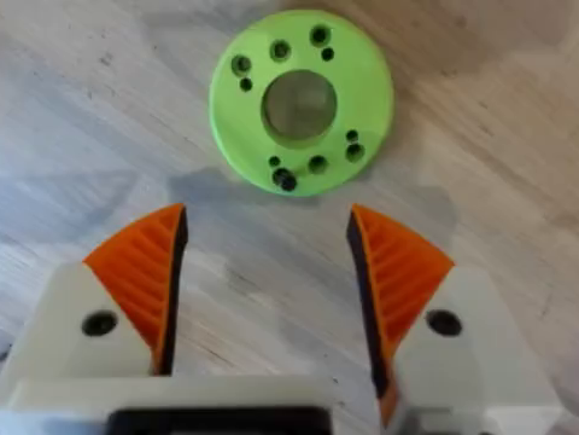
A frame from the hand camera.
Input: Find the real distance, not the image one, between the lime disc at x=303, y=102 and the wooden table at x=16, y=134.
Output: 0.160 m
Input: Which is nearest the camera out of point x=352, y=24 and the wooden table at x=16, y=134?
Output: point x=352, y=24
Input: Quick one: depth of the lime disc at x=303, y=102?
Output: 0.227 m
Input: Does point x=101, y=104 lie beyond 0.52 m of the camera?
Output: nope
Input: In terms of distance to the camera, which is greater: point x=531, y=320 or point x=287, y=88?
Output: point x=531, y=320
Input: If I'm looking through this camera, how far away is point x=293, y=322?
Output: 0.283 m
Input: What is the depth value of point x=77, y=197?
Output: 0.251 m
